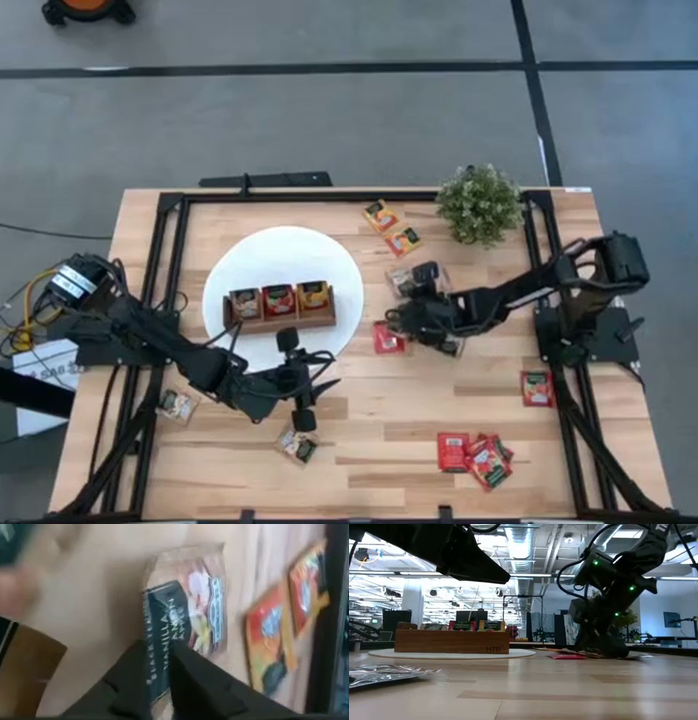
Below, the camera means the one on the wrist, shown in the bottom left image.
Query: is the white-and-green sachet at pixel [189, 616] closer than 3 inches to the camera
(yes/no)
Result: No.
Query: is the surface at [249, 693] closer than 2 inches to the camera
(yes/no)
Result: No.
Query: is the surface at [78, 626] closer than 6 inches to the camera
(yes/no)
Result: Yes.
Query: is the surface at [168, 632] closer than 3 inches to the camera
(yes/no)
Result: No.
